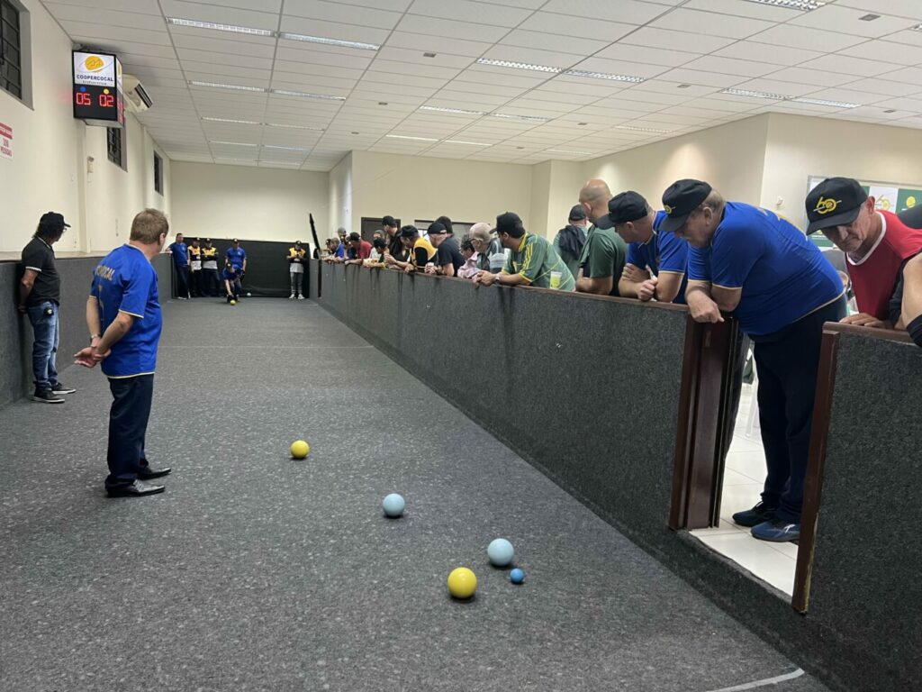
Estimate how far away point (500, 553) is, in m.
2.523
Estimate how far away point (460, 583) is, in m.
2.271
